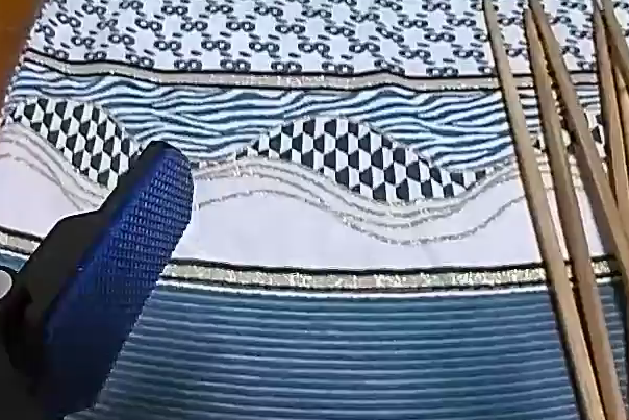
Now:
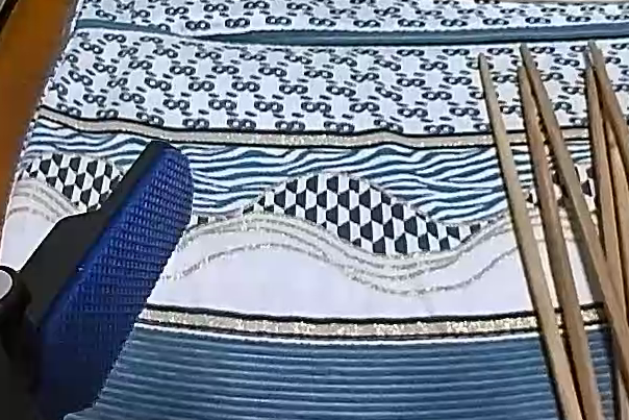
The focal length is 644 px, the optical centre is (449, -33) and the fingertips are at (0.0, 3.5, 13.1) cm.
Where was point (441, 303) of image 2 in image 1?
[444, 253]
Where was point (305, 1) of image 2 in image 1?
out of view
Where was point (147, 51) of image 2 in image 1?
out of view
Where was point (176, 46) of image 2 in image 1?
out of view
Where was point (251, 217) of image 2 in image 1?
[244, 162]
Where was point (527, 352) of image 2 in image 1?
[535, 306]
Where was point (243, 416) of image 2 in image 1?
[235, 375]
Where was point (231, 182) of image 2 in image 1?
[224, 126]
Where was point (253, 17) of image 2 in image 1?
out of view
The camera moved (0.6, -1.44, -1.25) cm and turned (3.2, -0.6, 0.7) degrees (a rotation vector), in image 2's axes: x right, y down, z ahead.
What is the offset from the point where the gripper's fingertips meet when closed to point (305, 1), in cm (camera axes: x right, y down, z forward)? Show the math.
Match in image 1: out of view, so can't triangulate
Depth ≈ 37.2 cm
Right of the camera ≈ -8.5 cm
Down from the camera ≈ 2.0 cm
Offset = (right, down, depth) - fingertips = (-8.5, 2.0, 37.2) - (0.0, 3.5, 13.1) = (-8.5, -1.5, 24.1) cm
Is that point where the fingertips would close? no
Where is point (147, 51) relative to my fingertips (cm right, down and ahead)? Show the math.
Match in image 1: out of view, so can't triangulate
Depth ≈ 33.0 cm
Right of the camera ≈ -16.9 cm
Down from the camera ≈ 4.7 cm
Offset = (right, down, depth) - fingertips = (-16.9, 4.7, 33.0) - (0.0, 3.5, 13.1) = (-16.9, 1.2, 19.9) cm
Is that point where the fingertips would close? no
